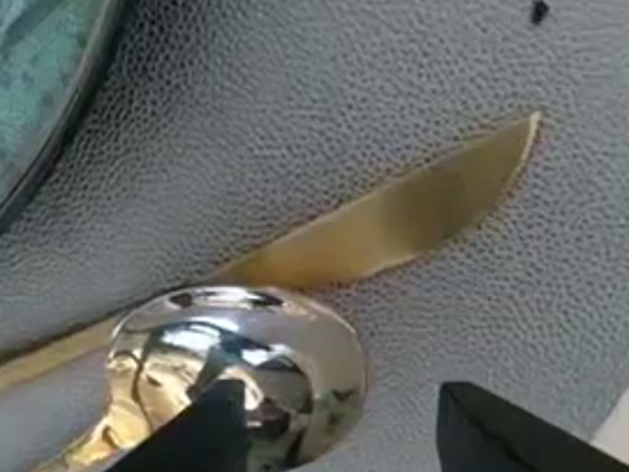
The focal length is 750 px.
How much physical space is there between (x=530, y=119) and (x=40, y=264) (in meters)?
0.101

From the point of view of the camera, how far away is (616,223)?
0.451 feet

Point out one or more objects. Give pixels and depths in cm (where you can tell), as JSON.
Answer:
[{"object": "gold knife", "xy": [401, 220], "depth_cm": 14.3}, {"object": "spoon", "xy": [237, 371]}]

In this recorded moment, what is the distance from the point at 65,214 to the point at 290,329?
0.175 ft

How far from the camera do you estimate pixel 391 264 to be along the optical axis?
0.474ft

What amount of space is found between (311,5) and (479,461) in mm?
86

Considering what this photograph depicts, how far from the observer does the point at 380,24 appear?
0.136 m

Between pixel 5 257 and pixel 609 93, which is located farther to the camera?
pixel 5 257

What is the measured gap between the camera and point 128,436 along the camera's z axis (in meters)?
0.157

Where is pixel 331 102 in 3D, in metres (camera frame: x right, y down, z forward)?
(0.003, -0.024, 0.140)

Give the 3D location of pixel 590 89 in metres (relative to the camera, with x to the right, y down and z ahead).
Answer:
(0.047, -0.025, 0.134)

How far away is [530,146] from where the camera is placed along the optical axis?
0.449ft

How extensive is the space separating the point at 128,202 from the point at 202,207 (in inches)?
0.60

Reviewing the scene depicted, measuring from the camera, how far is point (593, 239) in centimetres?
13.9

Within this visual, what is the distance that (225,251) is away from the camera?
0.149m

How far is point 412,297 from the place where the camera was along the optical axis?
0.478ft
